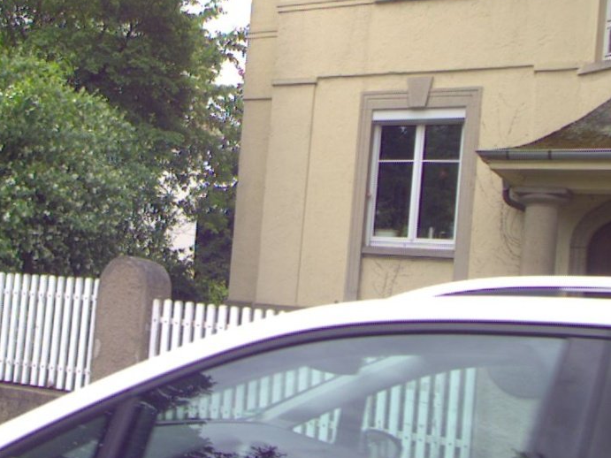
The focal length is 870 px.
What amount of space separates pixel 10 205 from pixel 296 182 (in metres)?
5.34

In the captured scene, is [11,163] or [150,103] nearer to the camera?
[11,163]

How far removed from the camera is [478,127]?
11.5 meters

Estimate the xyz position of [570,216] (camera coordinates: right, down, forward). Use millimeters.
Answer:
(2994, -120, 10485)

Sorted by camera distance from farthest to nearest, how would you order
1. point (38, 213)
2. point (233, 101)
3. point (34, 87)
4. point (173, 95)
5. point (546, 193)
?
point (233, 101) > point (173, 95) > point (546, 193) > point (38, 213) > point (34, 87)

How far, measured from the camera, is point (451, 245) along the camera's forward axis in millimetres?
11659

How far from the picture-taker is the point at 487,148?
37.4ft

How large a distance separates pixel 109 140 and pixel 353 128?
4213mm

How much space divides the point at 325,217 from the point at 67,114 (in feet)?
16.1

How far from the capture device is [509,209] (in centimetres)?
1122

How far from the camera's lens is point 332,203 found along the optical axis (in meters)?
12.2

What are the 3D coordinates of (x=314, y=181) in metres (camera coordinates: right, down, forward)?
(0.09, -0.62, 12.29)

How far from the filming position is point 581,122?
397 inches

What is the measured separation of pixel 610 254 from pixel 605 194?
688mm

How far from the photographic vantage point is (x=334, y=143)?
12.2 meters

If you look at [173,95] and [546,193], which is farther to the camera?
[173,95]

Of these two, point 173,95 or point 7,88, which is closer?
point 7,88

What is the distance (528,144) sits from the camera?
981 cm

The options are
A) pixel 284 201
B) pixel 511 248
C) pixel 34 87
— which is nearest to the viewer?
pixel 34 87

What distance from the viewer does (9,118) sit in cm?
800

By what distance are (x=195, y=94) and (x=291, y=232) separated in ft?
11.7

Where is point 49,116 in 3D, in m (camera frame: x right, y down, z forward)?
(-2.19, -0.92, 7.29)

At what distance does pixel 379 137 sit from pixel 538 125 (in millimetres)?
2074
